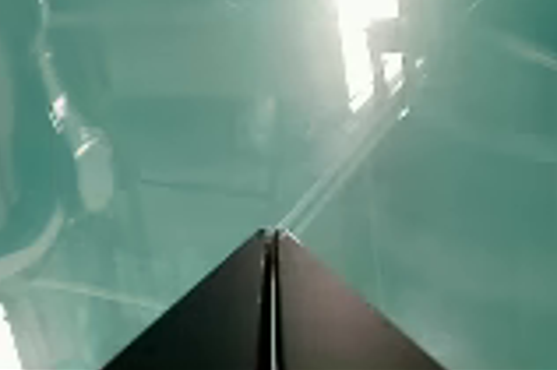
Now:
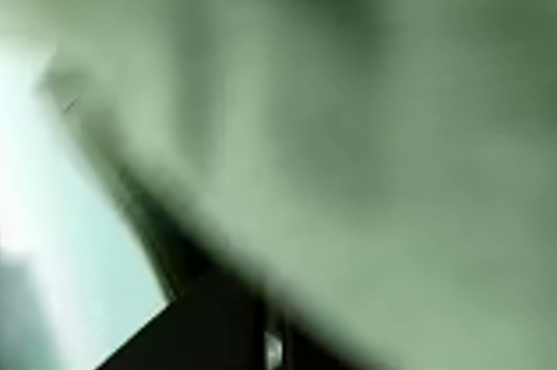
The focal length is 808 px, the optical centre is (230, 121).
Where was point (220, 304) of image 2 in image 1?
on the gripper
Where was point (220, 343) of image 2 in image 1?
on the gripper
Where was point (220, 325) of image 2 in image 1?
on the gripper
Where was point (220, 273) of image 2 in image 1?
on the gripper
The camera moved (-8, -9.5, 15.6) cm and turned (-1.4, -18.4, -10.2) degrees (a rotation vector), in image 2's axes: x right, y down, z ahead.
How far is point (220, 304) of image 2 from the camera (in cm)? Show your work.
In image 1: it moves with the camera, so can't triangulate
Depth ≈ 12.8 cm
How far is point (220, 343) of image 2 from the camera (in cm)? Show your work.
In image 1: it moves with the camera, so can't triangulate
Depth ≈ 11.5 cm
